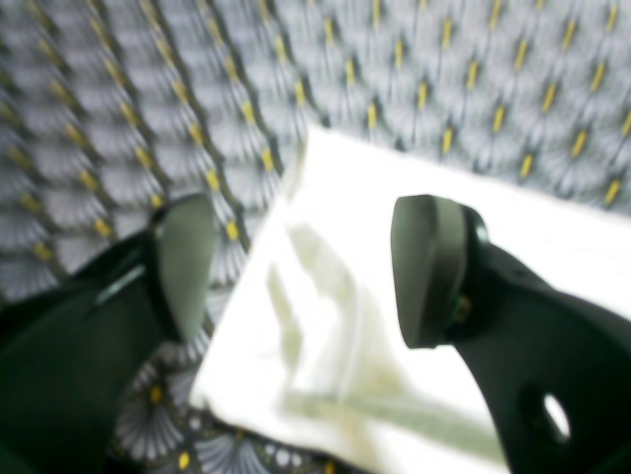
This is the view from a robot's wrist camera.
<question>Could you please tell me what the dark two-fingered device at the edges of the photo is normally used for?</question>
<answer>Gripping and picking up objects</answer>
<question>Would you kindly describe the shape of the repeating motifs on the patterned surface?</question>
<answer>Fan-like or scalloped</answer>
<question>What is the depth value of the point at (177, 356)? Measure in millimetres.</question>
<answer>157</answer>
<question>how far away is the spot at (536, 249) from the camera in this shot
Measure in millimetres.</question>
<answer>169</answer>
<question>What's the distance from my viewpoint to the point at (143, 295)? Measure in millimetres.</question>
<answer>76</answer>
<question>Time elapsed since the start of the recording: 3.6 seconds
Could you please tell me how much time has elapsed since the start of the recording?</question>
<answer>3.6 seconds have elapsed since the start of the recording.</answer>
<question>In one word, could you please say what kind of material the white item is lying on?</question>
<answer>Fabric</answer>
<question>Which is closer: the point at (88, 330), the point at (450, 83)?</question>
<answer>point at (88, 330)</answer>
